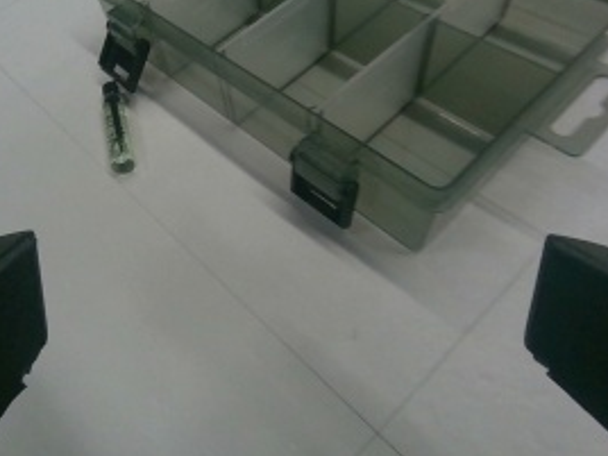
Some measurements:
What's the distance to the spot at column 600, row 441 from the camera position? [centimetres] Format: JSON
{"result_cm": 15.3}

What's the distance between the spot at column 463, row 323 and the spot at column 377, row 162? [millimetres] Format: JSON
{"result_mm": 62}

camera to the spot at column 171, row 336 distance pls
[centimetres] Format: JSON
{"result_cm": 16.9}

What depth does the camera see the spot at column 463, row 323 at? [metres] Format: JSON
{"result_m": 0.171}

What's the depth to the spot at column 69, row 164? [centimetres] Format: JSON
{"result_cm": 20.9}

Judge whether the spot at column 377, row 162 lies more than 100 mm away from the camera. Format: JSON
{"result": true}

